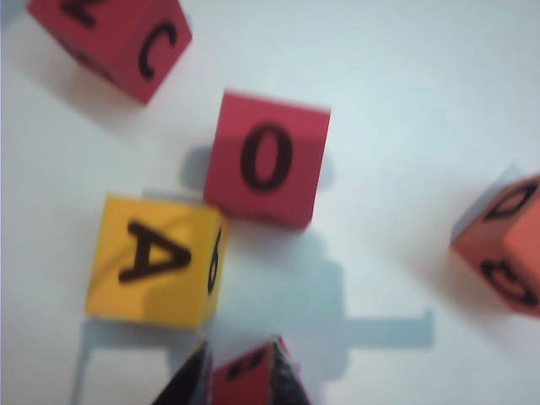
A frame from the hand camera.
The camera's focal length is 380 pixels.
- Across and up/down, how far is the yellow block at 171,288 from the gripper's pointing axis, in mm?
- The in-plane displacement from the gripper axis to the yellow block at 171,288 amounts to 37 mm to the left and 37 mm down.
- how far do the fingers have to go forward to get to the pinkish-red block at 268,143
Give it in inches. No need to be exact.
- To be level with the pinkish-red block at 268,143, the gripper must still advance 4 in.
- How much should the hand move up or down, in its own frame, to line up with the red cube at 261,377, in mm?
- The up/down offset of the red cube at 261,377 from the tool axis, in the tool frame, is 65 mm down.
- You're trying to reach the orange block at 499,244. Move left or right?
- For alignment with the orange block at 499,244, the direction of travel is right.
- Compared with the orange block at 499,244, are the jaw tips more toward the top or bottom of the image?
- The jaw tips are nearer the bottom of the image than the orange block at 499,244.
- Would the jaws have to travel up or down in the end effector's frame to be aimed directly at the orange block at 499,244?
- To aim directly at the orange block at 499,244, the end effector must shift, in its own frame, down.
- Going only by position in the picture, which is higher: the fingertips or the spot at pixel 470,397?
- In the picture, the fingertips appear higher than the spot at pixel 470,397.
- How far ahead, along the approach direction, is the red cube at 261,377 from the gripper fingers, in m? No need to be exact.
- In the gripper's forward direction, the gap from the tips to the red cube at 261,377 measures 0.04 m.
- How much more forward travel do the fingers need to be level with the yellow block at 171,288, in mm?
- The along-axis distance from the fingertips to the yellow block at 171,288 works out to 58 mm.
